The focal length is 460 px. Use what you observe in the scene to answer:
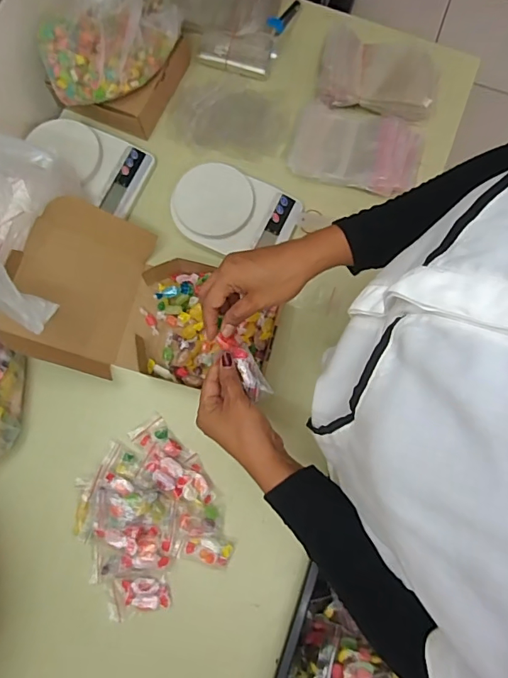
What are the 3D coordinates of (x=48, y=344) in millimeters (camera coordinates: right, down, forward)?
(-273, 8, 603)

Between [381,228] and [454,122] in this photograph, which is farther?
[454,122]

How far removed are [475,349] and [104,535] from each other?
0.516m

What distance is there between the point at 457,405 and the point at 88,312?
52.1 centimetres

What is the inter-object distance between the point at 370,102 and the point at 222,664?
0.810 meters

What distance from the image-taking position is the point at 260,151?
705mm

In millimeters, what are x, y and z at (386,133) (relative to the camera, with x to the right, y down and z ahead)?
(203, -314, 696)

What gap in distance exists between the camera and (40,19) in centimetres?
65.7

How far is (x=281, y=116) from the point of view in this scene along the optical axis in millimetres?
705

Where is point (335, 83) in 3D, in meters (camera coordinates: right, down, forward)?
(0.123, -0.385, 0.687)

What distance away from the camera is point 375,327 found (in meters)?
0.378

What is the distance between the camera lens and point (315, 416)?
1.325 ft

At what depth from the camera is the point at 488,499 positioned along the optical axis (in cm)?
21.4

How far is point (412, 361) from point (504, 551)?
0.361 ft

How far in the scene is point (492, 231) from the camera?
260 mm

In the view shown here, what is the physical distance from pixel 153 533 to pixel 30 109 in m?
0.637

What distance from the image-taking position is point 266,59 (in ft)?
2.382

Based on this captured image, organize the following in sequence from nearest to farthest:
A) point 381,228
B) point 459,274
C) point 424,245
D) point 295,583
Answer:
point 459,274, point 424,245, point 381,228, point 295,583

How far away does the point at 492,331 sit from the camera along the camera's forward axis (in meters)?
0.241

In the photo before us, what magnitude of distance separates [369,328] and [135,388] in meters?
0.385

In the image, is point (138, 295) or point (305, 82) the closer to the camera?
point (138, 295)

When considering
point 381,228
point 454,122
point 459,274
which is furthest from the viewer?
point 454,122
